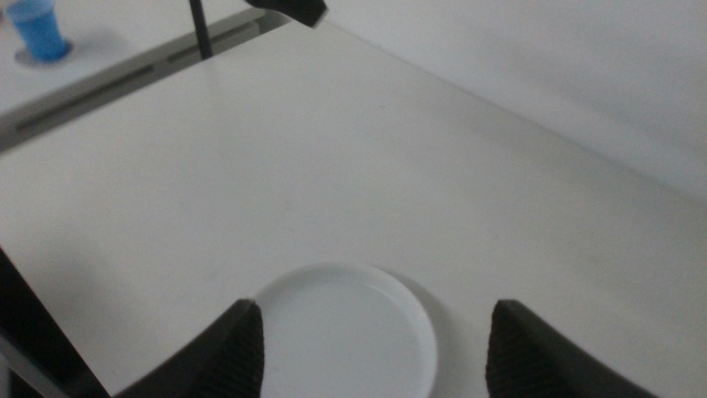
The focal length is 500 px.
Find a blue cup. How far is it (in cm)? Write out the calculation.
Position in the image: (33, 28)
Edges: (21, 36), (56, 23)
Apparent size = √((56 − 21)² + (36 − 23)²) = 37 px
Actual size ≈ 5.7 cm
Distance = focal length × actual size ÷ apparent size = 500 × 5.7 ÷ 37 = 77.0 cm
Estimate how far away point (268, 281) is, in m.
0.529
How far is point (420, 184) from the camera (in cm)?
61.7
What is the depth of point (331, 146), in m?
0.665
